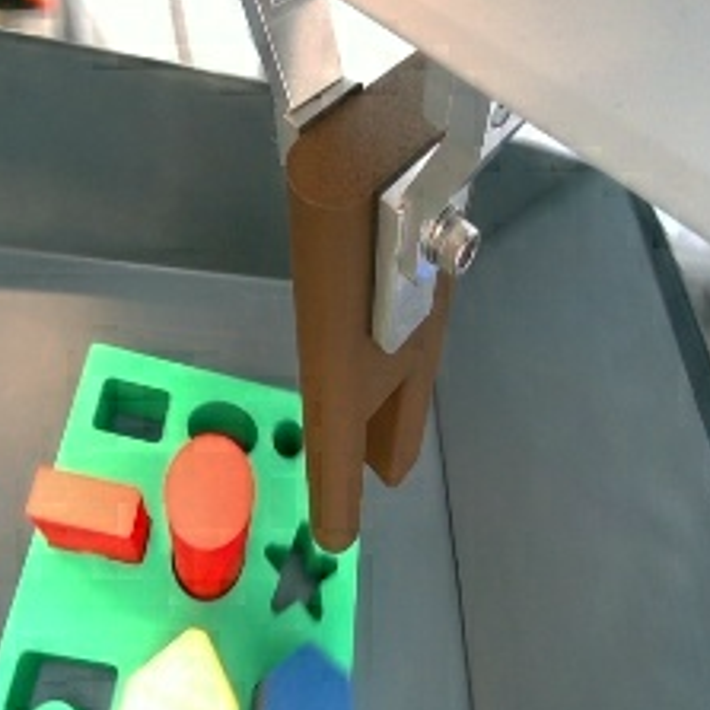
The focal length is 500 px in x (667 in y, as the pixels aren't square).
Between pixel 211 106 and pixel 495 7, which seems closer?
pixel 495 7

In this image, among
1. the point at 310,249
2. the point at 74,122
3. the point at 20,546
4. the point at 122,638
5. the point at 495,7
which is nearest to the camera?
the point at 495,7

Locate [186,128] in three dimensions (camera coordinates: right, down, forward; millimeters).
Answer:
(-144, -145, 422)

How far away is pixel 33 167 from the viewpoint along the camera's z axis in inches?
16.54

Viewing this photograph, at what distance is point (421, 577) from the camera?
439 mm

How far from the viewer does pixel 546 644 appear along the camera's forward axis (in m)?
0.38

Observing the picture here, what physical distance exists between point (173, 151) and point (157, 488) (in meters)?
0.22

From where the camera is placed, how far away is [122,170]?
43.3 centimetres

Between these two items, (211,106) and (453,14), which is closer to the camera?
(453,14)

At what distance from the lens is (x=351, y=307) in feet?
0.46

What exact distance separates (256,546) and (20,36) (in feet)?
1.10

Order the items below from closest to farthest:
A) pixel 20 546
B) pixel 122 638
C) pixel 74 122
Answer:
pixel 122 638 → pixel 20 546 → pixel 74 122

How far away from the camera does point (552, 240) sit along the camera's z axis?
48.8cm

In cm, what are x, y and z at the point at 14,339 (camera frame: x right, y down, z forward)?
(-30.1, -1.1, 42.6)

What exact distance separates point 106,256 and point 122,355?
0.12m

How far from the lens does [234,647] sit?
1.096ft

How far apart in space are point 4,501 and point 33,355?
10.0 centimetres

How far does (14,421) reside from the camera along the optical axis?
15.73 inches

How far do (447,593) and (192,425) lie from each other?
24.8 cm

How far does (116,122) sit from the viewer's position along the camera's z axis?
410mm

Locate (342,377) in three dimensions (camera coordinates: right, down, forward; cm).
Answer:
(-0.4, 0.5, 15.8)

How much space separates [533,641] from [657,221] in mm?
287
